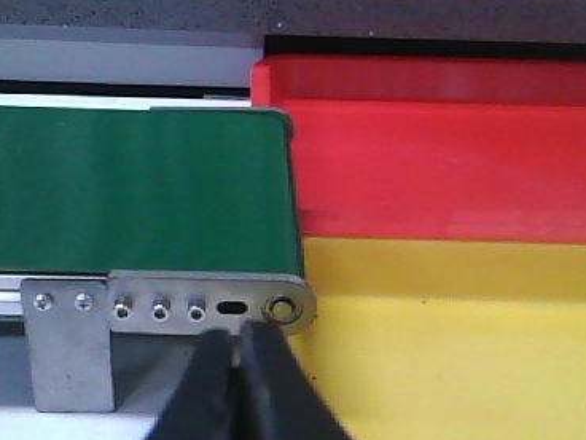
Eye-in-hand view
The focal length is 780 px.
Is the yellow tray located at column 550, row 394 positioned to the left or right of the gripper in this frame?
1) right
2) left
1) right
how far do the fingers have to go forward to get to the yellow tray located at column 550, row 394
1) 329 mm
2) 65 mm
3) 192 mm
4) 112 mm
3) 192 mm
